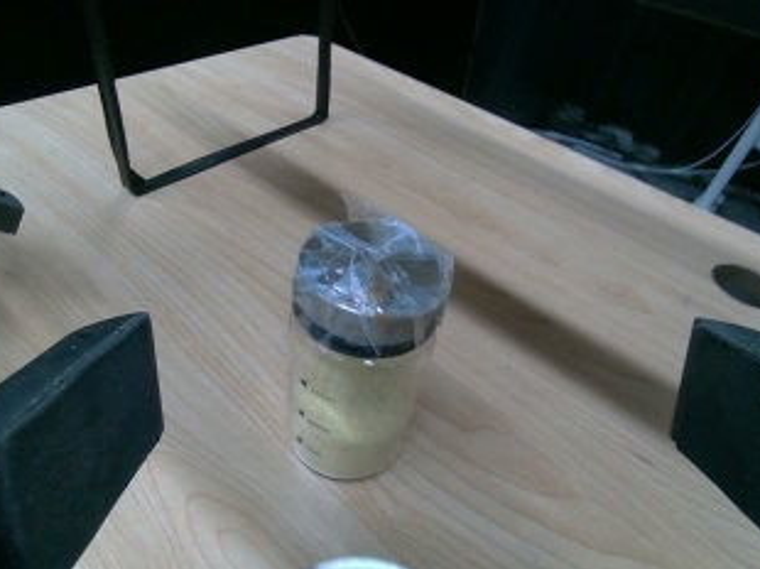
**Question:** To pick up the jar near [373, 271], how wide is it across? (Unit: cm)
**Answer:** 5.2

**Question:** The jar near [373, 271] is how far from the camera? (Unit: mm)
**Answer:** 184

